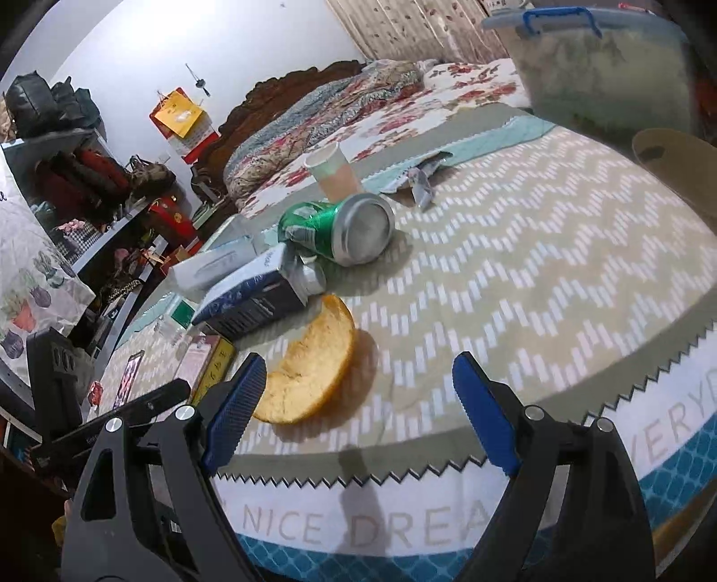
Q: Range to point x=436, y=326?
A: 161 mm
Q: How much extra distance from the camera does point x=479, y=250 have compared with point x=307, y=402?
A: 35 mm
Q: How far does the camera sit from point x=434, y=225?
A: 229 mm
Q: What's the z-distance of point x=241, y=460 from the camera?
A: 156 mm
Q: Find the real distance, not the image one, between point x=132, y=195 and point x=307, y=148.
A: 1463 mm
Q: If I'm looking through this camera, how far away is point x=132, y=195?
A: 1498 mm
